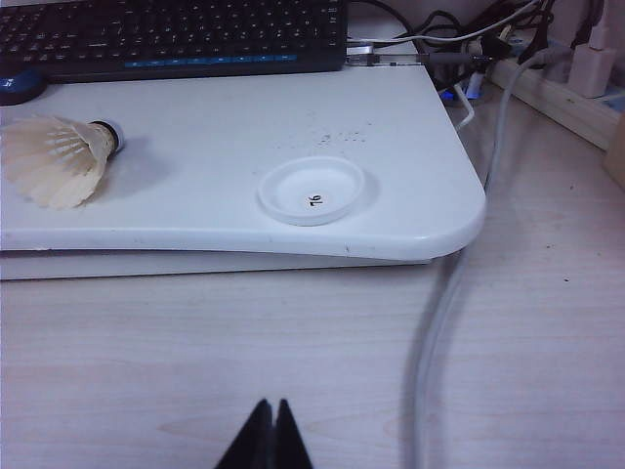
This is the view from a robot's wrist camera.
### Figure out the distance from the fingertips to the badminton.
around 27.3 cm

### Is the gripper pointing at the flat white disc tightly enough, meaning within 3 cm?
no

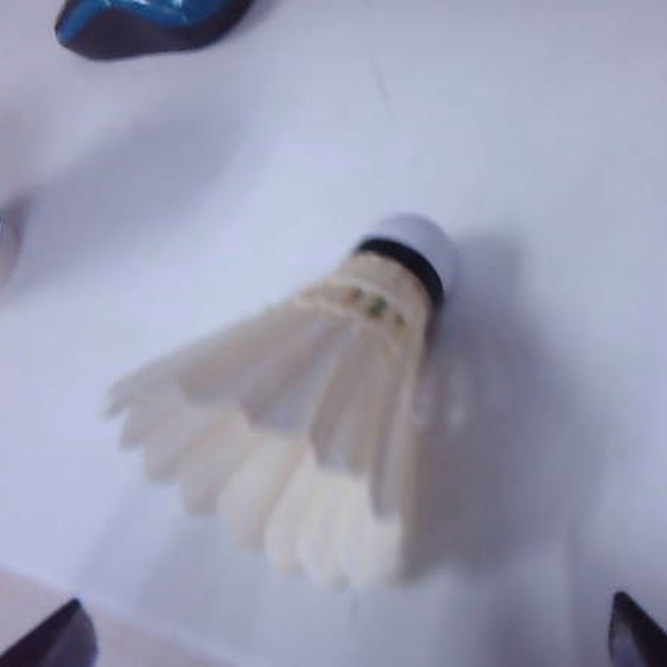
### Figure out the distance from the fingertips to the mouse.
around 27.0 cm

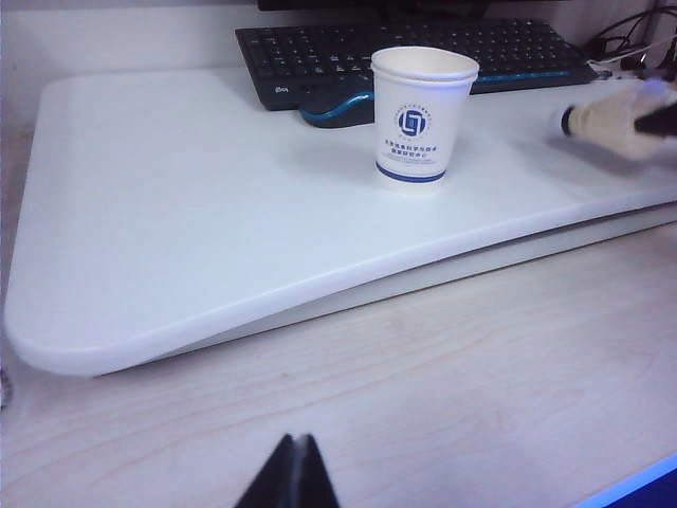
### Figure out the distance from the fingertips to the cup.
around 26.6 cm

